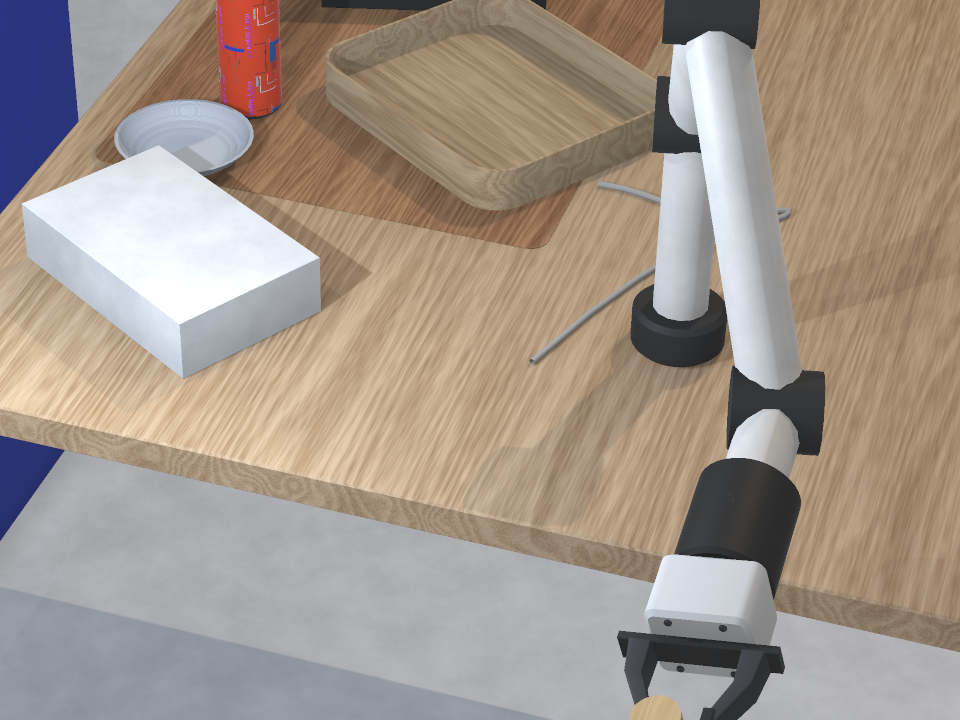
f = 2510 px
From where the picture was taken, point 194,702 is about 2.66 metres away.
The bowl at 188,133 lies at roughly 2.11 metres from the camera.
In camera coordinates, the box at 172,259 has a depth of 1.89 metres.
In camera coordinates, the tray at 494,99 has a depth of 2.17 metres.
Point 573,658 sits 2.72 metres from the camera.
